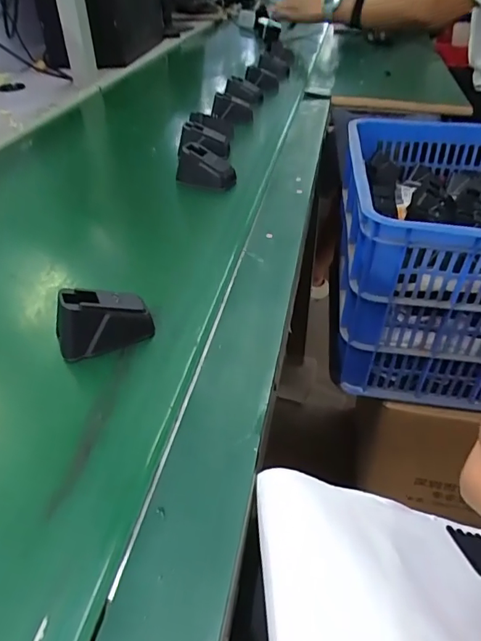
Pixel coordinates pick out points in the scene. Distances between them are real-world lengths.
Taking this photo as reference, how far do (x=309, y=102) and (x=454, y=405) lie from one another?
57.4 centimetres

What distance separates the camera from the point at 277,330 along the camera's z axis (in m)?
0.367

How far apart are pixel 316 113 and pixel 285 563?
768mm

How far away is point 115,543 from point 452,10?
4.594ft

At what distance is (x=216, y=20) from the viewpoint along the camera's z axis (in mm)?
1980

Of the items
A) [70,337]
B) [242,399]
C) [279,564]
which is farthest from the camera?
[70,337]

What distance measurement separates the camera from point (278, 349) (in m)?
0.351

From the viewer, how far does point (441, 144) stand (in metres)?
0.849

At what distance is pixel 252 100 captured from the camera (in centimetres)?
90.3

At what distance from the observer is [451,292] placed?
2.038ft

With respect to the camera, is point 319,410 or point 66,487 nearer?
point 66,487

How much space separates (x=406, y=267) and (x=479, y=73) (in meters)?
0.951

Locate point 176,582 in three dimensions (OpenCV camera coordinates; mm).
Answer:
(-30, 124, 227)

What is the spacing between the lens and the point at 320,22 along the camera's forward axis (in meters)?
1.428

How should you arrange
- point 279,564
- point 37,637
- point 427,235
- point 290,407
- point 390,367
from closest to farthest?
point 37,637 < point 279,564 < point 427,235 < point 390,367 < point 290,407

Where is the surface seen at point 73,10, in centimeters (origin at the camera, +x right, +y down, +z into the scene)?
(-31.1, -57.8, 89.5)

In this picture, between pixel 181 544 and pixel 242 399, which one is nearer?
pixel 181 544

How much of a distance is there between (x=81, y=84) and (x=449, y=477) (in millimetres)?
1057

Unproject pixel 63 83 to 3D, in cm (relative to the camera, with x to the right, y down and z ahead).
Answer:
(-37.6, -50.5, 102.4)

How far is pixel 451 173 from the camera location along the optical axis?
875mm

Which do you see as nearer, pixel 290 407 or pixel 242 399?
pixel 242 399

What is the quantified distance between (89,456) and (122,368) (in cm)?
7.5

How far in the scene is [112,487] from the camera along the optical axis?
268mm
